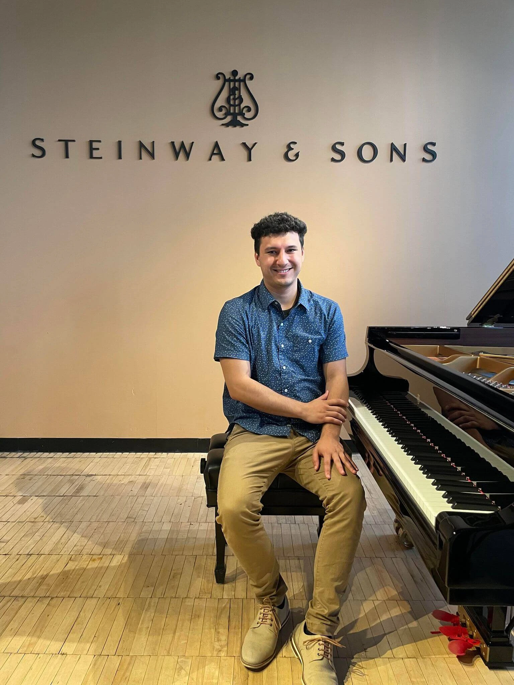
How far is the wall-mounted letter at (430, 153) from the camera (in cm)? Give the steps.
Opposite edges: (429, 141), (429, 163)
True span ≈ 14.1 cm
Span in pixels = 163 − 141 = 22 px
Focal length ≈ 550 px
Distance from the camera = focal length × true span ÷ span in pixels = 550 × 14.1 ÷ 22 = 352.5 cm
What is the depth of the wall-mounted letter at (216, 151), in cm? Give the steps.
Opposite edges: (215, 141), (223, 161)
True span ≈ 14.2 cm
Span in pixels = √((223 − 215)² + (161 − 141)²) = 22 px
Distance from the camera = focal length × true span ÷ span in pixels = 550 × 14.2 ÷ 22 = 355.0 cm
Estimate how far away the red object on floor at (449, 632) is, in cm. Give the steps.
Opposite edges: (431, 632), (468, 633)
True span ≈ 12.7 cm
Span in pixels = √((468 − 431)² + (633 − 632)²) = 37 px
Distance from the camera = focal length × true span ÷ span in pixels = 550 × 12.7 ÷ 37 = 188.8 cm
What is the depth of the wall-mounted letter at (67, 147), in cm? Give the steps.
Opposite edges: (66, 139), (66, 159)
True span ≈ 12.9 cm
Span in pixels = 159 − 139 = 20 px
Distance from the camera = focal length × true span ÷ span in pixels = 550 × 12.9 ÷ 20 = 354.8 cm
